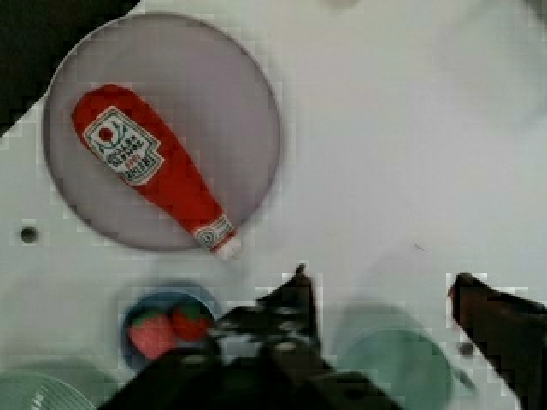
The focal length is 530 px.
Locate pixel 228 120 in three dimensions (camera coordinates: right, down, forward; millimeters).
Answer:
(-43, -81, 505)

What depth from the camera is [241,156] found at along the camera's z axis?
0.507 meters

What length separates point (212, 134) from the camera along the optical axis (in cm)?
50.6

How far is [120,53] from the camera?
50.3 centimetres

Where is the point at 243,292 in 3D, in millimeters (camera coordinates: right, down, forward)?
(-29, 85, 512)

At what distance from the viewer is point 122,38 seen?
1.651 feet

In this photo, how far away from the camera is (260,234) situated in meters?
0.513

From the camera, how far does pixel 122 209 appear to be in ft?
1.677

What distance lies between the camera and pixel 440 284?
51.1 cm

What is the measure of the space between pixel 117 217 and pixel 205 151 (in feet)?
0.350

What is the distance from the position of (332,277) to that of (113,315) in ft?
0.702

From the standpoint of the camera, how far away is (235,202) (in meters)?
0.508

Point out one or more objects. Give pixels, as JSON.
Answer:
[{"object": "ketchup bottle", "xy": [156, 171]}]
